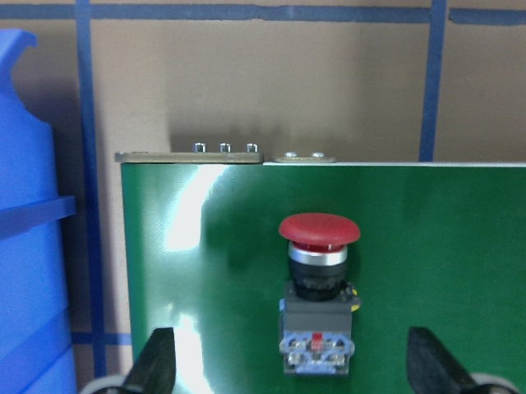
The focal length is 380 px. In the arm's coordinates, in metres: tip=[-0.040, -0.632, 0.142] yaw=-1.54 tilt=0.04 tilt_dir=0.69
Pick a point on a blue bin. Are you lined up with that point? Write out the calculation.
Blue bin: at (37, 364)
Going straight down, the gripper lands at: (291, 303)
Gap right in the picture ≈ -0.167 m
Gap up in the picture ≈ -0.056 m
Picture right, in the arm's axes = (cos(yaw), sin(yaw)) = (cos(-1.54), sin(-1.54)) = (0.031, -1.000)
Picture up, in the arm's axes = (-sin(yaw), cos(yaw)) = (1.000, 0.031)
Move = gap right × picture right + gap up × picture up = -0.167 × (0.031, -1.000) + (-0.056) × (1.000, 0.031) = (-0.061, 0.165) m
Goal = tip + move = (-0.040, -0.632) + (-0.061, 0.165) = (-0.101, -0.467) m
Length of the move = √((-0.061)² + 0.165²) = 0.176 m
Lined up (within 0.02 m)? 0.176 ≥ 0.02, so no
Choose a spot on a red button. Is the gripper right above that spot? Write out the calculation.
Red button: at (307, 229)
Going straight down, the gripper lands at: (291, 303)
Gap right in the picture ≈ 0.009 m
Gap up in the picture ≈ 0.039 m
Picture right, in the arm's axes = (cos(yaw), sin(yaw)) = (cos(-1.54), sin(-1.54)) = (0.031, -1.000)
Picture up, in the arm's axes = (-sin(yaw), cos(yaw)) = (1.000, 0.031)
Move = gap right × picture right + gap up × picture up = 0.009 × (0.031, -1.000) + 0.039 × (1.000, 0.031) = (0.039, -0.008) m
Goal = tip + move = (-0.040, -0.632) + (0.039, -0.008) = (-0.001, -0.640) m
Length of the move = √(0.039² + (-0.008)²) = 0.040 m
Lined up (within 0.02 m)? 0.040 ≥ 0.02, so no
